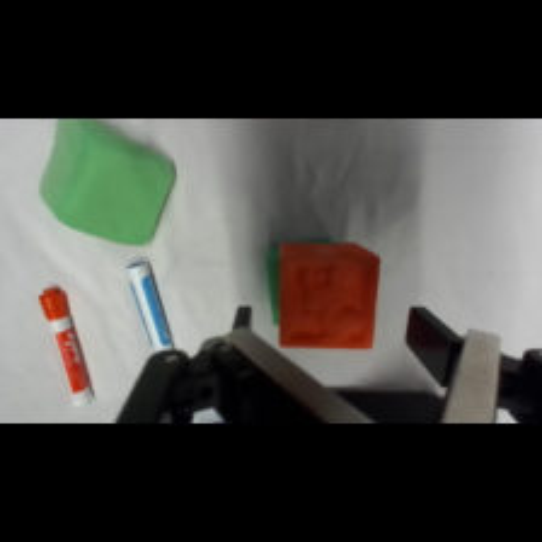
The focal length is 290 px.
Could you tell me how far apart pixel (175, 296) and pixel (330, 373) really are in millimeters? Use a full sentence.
The Euclidean distance from pixel (175, 296) to pixel (330, 373) measures 165 mm.
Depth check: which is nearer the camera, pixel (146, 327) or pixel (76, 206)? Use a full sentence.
Of pixel (146, 327) and pixel (76, 206), the shallower in depth is pixel (76, 206).
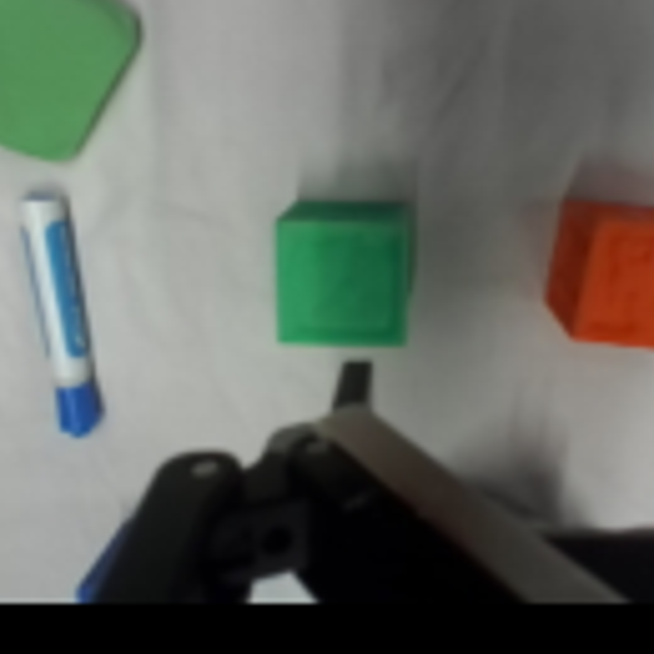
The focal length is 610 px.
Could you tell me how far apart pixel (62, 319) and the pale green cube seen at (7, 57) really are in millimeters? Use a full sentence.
The Euclidean distance from pixel (62, 319) to the pale green cube seen at (7, 57) measures 117 mm.
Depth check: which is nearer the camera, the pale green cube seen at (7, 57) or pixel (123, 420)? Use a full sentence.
Of the pale green cube seen at (7, 57) and pixel (123, 420), the shallower in depth is the pale green cube seen at (7, 57).
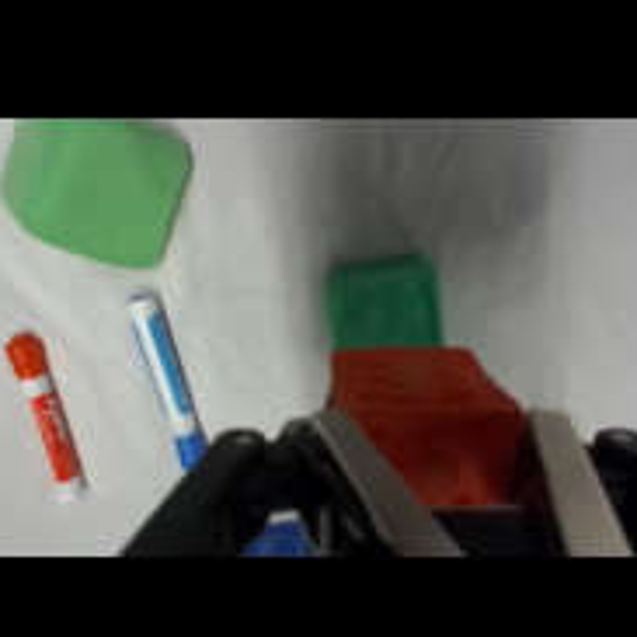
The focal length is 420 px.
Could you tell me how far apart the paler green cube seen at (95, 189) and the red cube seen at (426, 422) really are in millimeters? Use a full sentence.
The Euclidean distance from the paler green cube seen at (95, 189) to the red cube seen at (426, 422) measures 197 mm.
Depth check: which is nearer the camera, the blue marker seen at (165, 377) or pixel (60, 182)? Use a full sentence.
Of the blue marker seen at (165, 377) and pixel (60, 182), the shallower in depth is pixel (60, 182).
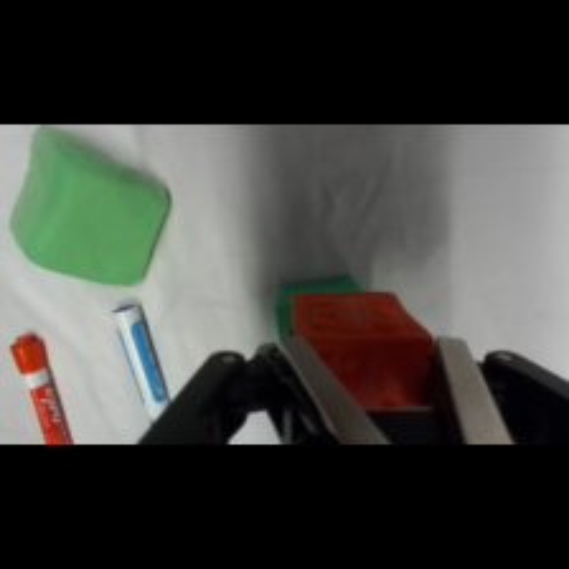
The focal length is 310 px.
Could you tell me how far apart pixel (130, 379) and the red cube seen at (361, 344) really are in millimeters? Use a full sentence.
The Euclidean distance from pixel (130, 379) to the red cube seen at (361, 344) measures 213 mm.
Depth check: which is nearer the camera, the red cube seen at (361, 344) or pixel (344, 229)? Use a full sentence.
Of the red cube seen at (361, 344) and pixel (344, 229), the shallower in depth is the red cube seen at (361, 344).
